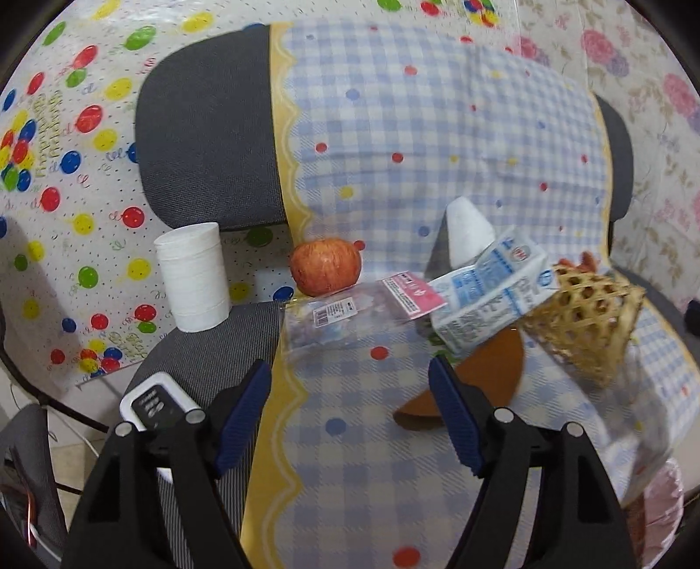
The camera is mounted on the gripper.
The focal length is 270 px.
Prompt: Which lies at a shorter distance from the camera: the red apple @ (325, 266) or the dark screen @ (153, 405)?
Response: dark screen

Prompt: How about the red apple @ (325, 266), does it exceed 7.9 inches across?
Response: no

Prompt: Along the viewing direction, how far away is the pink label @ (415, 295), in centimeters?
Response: 23.7

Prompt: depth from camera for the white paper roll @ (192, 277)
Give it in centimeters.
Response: 23.5

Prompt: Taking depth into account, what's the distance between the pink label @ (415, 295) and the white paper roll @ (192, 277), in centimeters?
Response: 21.6

